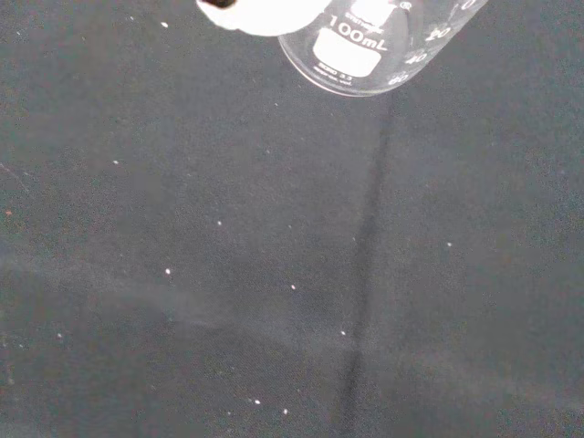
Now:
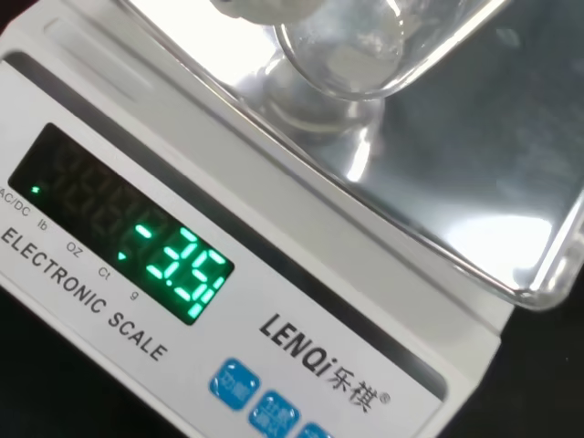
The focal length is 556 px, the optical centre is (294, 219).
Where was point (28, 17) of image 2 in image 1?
out of view
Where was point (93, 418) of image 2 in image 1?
out of view
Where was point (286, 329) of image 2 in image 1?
out of view
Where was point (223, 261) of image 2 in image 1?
out of view
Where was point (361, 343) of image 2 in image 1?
out of view
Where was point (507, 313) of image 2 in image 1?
out of view
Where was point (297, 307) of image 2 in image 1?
out of view
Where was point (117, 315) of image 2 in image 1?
out of view
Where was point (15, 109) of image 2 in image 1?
out of view
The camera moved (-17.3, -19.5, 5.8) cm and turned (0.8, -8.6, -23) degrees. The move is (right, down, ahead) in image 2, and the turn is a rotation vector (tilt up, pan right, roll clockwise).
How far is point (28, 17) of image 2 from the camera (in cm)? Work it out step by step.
Same point in image 1: out of view, so can't triangulate
Depth ≈ 19.1 cm
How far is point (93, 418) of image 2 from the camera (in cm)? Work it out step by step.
Same point in image 1: out of view, so can't triangulate
Depth ≈ 20.1 cm
